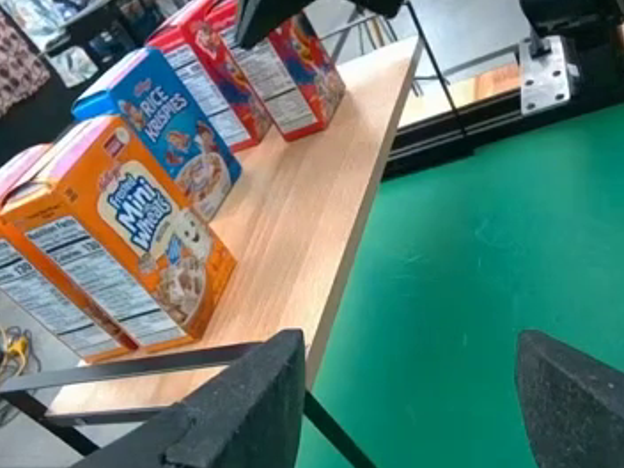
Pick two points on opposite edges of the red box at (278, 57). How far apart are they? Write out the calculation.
Physical span ≈ 6.5 cm
Edges: (249, 77), (314, 34)
Apparent span = √((314 - 249)² + (77 - 34)²) = 78 px
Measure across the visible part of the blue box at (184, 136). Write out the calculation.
Physical span ≈ 12.7 cm
Edges: (105, 74), (237, 177)
Apparent span = √((237 - 105)² + (177 - 74)²) = 167 px
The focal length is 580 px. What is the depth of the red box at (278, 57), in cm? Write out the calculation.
Distance = focal length × physical span / apparent span = 580 × 6.5 / 78 = 48.3 cm
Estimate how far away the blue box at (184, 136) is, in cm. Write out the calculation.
Distance = focal length × physical span / apparent span = 580 × 12.7 / 167 = 44.1 cm
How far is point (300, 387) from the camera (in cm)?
9.8
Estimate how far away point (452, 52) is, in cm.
305.1
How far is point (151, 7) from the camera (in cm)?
380.4
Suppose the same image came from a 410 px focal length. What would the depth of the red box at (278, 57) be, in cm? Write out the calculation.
Distance = focal length × physical span / apparent span = 410 × 6.5 / 78 = 34.2 cm
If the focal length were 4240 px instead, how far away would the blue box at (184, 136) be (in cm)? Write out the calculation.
Distance = focal length × physical span / apparent span = 4240 × 12.7 / 167 = 322.4 cm
